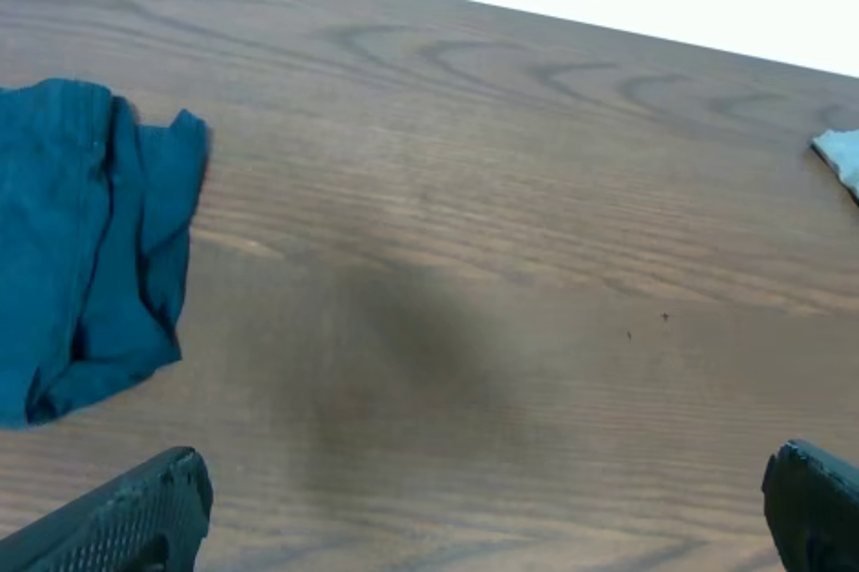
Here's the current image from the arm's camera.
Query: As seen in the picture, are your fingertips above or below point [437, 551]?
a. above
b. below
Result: a. above
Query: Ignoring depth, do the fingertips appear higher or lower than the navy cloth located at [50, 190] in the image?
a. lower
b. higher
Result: a. lower
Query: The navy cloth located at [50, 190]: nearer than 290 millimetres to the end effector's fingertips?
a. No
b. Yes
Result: a. No
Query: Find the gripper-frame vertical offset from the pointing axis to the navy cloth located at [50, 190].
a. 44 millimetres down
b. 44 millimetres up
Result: a. 44 millimetres down
